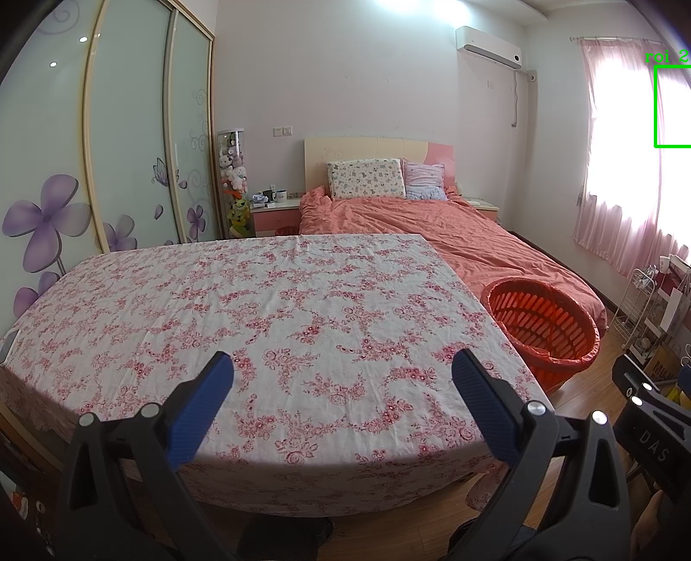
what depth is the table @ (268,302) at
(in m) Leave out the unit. 0.43
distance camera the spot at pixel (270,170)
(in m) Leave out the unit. 2.29
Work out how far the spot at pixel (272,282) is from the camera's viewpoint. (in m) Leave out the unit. 0.48
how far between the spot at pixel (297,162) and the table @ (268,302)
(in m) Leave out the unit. 2.21
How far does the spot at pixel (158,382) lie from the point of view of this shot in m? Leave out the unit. 0.26
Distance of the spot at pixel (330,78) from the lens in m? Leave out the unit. 1.93
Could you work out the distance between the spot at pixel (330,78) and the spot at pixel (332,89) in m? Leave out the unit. 0.12
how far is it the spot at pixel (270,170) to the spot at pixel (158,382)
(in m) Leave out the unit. 2.39
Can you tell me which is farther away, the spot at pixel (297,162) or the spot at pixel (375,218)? spot at pixel (297,162)
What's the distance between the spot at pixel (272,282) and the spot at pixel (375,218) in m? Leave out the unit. 1.40
